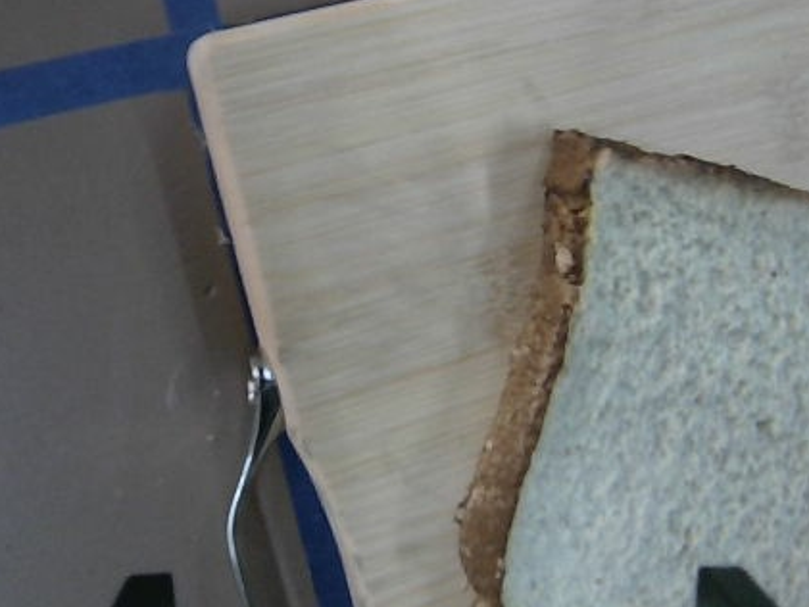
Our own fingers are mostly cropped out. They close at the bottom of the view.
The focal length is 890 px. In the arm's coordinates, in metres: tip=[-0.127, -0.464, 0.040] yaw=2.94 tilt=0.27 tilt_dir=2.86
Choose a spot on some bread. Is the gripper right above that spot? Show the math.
Bread: pixel (733, 365)
Where the gripper would land: (382, 526)
Gap right in the image ≈ 0.072 m
Gap up in the image ≈ 0.032 m
Image right, in the arm's axes = (cos(yaw), sin(yaw)) = (cos(2.94), sin(2.94)) = (-0.980, 0.200)
Image up, in the arm's axes = (-sin(yaw), cos(yaw)) = (-0.200, -0.980)
Move = gap right · image right + gap up · image up = 0.072 · (-0.980, 0.200) + 0.032 · (-0.200, -0.980) = (-0.077, -0.017) m
New position = tip + move = (-0.127, -0.464) + (-0.077, -0.017) = (-0.204, -0.481) m
Length of the move = √((-0.077)² + (-0.017)²) = 0.079 m
Lined up (within 0.02 m)? 0.079 ≥ 0.02, so no
